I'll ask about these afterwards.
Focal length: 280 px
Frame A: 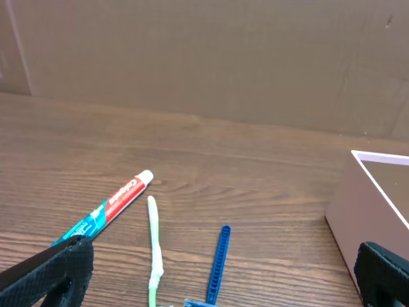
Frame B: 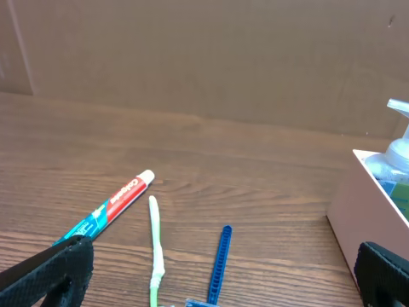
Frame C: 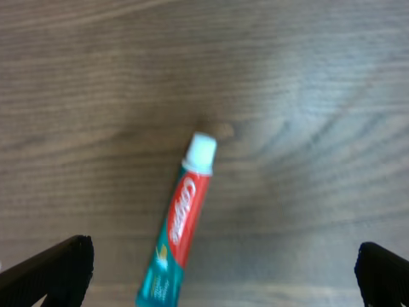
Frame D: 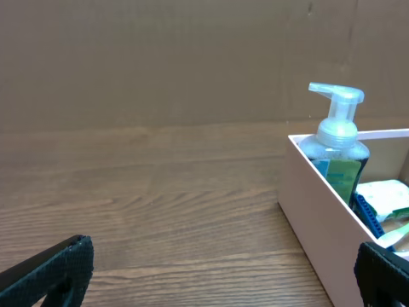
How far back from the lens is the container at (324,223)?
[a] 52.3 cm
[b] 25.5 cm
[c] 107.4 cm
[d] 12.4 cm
[b]
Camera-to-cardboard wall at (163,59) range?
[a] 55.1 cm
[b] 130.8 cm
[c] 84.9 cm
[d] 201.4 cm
[a]
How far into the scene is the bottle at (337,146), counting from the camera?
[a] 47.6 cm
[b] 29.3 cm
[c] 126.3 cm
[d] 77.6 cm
[b]
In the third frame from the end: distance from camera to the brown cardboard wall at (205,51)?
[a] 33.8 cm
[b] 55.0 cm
[b]
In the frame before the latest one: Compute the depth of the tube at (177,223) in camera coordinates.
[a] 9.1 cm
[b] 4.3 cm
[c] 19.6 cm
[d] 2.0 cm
[c]
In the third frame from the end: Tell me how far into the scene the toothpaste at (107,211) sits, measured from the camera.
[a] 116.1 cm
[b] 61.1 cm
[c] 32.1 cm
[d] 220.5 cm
[c]
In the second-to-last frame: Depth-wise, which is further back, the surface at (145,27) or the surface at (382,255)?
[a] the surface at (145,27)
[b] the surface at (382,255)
[a]
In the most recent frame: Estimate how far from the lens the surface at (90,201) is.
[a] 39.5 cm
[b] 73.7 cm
[a]
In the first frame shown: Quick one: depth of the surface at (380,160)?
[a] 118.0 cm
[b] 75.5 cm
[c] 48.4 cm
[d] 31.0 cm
[d]
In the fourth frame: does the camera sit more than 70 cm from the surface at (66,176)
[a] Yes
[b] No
[b]
